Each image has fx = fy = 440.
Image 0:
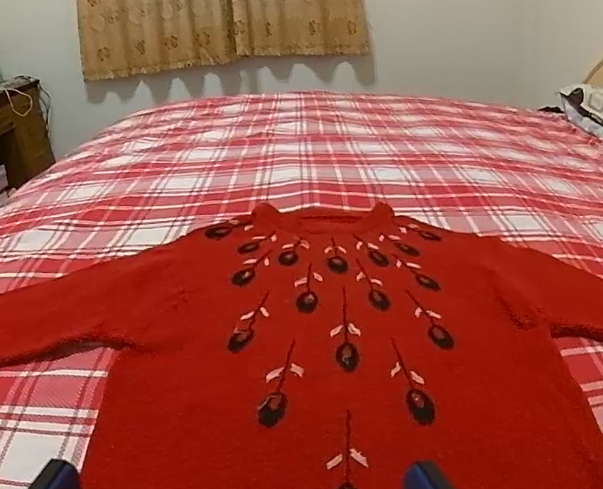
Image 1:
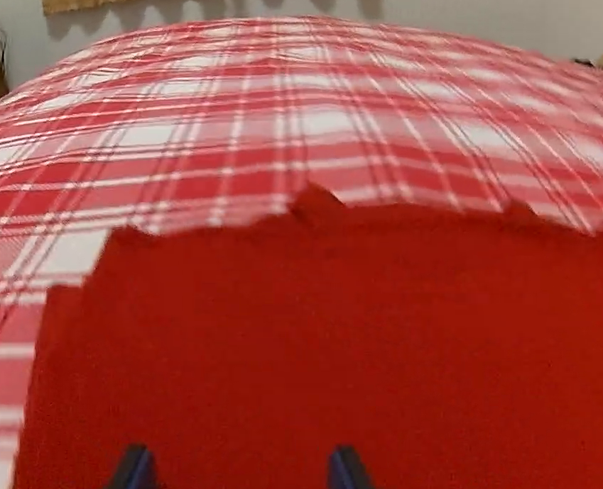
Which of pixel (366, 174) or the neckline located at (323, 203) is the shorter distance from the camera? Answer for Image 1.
The neckline located at (323, 203).
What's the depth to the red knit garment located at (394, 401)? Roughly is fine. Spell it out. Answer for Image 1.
Fourteen centimetres.
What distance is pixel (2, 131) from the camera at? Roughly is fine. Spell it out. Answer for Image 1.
Forty centimetres.
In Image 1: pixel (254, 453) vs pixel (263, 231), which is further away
Pixel (263, 231).
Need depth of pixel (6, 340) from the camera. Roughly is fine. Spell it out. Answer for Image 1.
Seventeen centimetres.
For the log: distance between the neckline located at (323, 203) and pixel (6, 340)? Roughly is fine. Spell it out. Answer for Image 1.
Eighteen centimetres.
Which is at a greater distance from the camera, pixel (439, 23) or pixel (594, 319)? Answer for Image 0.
Pixel (439, 23).
